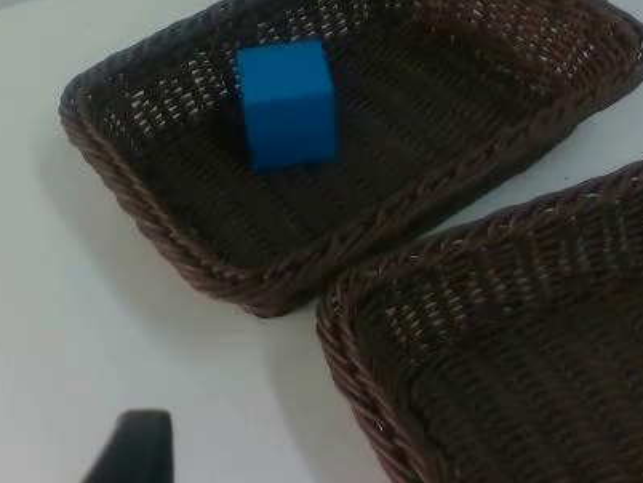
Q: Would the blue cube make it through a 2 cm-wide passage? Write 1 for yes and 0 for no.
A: 0
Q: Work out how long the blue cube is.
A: about 6.7 cm
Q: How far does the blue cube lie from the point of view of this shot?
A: about 53.5 cm
